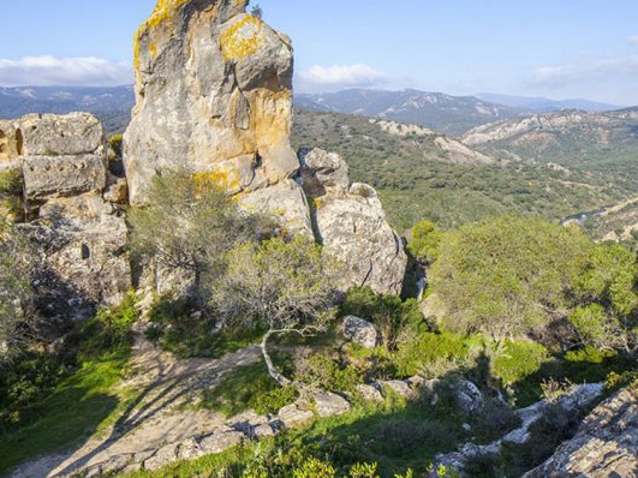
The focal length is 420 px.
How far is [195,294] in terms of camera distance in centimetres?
2258

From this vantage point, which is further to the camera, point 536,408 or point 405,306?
point 405,306

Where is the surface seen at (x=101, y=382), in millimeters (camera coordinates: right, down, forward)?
(-8631, 5732, 17485)

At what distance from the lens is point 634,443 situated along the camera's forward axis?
26.5ft

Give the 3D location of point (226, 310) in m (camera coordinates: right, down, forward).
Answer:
(-3.84, 3.01, 18.07)

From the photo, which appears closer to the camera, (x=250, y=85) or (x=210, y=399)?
(x=210, y=399)

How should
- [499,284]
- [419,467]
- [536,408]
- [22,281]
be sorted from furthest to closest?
1. [499,284]
2. [22,281]
3. [536,408]
4. [419,467]

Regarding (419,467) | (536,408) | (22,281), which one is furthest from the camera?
(22,281)

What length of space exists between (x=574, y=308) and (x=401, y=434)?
14.5 metres

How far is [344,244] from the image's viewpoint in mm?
24666

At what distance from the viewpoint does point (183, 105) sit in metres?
24.6

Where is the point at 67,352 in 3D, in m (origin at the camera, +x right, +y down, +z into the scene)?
(-11.30, 5.13, 19.87)

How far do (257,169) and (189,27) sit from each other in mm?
8760

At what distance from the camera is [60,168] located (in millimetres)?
23684

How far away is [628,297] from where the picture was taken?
18.6 metres

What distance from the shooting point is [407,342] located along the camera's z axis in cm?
2071

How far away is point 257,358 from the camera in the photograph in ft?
60.5

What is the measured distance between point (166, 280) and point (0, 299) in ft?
25.3

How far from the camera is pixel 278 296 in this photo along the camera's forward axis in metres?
17.3

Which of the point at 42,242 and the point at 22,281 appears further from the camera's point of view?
the point at 42,242

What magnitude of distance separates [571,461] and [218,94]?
916 inches

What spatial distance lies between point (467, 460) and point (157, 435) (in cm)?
973

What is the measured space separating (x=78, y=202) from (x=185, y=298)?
845 cm
